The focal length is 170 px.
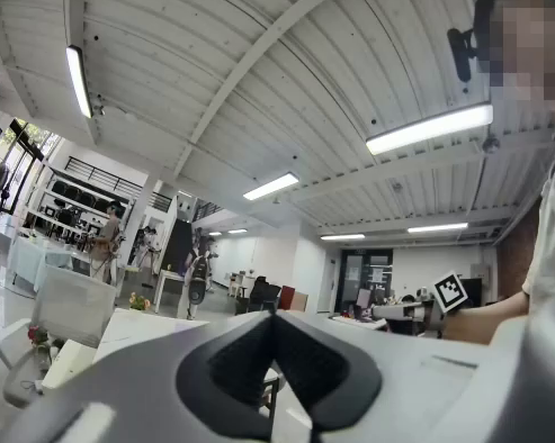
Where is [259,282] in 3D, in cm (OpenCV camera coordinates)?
(-46.8, 162.8, 429.8)

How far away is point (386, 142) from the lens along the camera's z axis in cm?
141.3

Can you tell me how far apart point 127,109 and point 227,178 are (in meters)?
2.177

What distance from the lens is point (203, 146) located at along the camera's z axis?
252.6cm

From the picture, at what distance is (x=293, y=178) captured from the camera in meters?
2.240

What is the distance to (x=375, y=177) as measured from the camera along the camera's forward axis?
220.5 centimetres

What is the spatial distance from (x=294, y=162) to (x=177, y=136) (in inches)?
75.08

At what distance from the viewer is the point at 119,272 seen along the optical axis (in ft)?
7.815

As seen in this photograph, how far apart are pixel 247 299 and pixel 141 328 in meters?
3.716

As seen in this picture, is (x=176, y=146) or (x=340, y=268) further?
(x=340, y=268)

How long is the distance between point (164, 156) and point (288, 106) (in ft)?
8.710

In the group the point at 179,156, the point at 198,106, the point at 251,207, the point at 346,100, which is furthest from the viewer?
the point at 251,207

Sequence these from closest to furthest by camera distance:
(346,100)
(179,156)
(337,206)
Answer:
(346,100) < (179,156) < (337,206)

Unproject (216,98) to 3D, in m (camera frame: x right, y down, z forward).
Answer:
(-0.604, -1.274, 1.468)

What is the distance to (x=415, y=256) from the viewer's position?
413.6cm

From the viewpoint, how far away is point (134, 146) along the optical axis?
2608mm

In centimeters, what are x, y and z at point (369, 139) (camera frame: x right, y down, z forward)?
(89.9, -79.7, 147.0)

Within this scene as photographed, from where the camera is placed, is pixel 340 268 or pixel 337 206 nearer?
pixel 337 206

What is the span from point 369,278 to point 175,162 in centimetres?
613.3

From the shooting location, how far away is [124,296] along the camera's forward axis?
2451 mm

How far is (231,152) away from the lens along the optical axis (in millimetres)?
2582

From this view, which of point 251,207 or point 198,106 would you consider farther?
point 251,207

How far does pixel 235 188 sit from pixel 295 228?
77.63 inches
